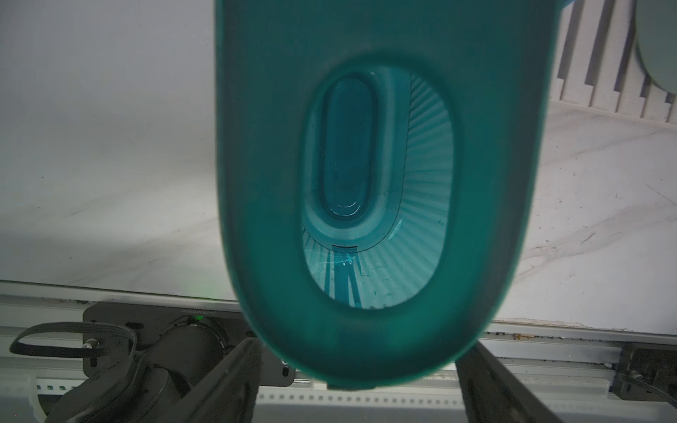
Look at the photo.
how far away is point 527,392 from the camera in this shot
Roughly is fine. about 7 centimetres
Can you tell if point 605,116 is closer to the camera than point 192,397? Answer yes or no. no
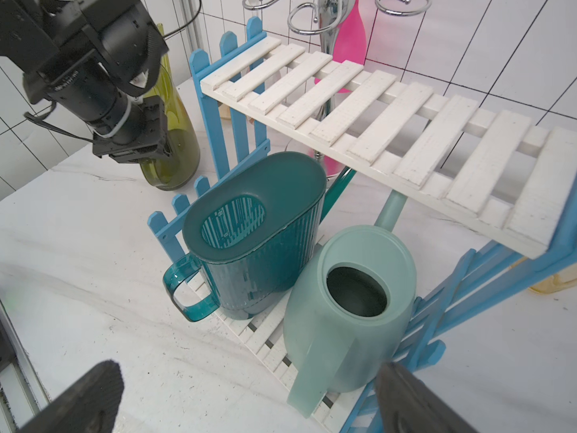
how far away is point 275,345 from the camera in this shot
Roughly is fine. about 37 centimetres
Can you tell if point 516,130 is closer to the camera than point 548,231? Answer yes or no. no
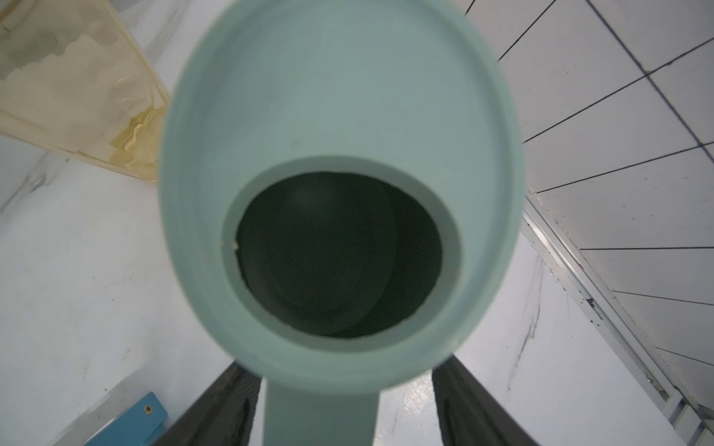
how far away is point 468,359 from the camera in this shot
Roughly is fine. about 22 centimetres
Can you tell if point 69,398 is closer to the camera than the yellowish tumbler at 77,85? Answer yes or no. no
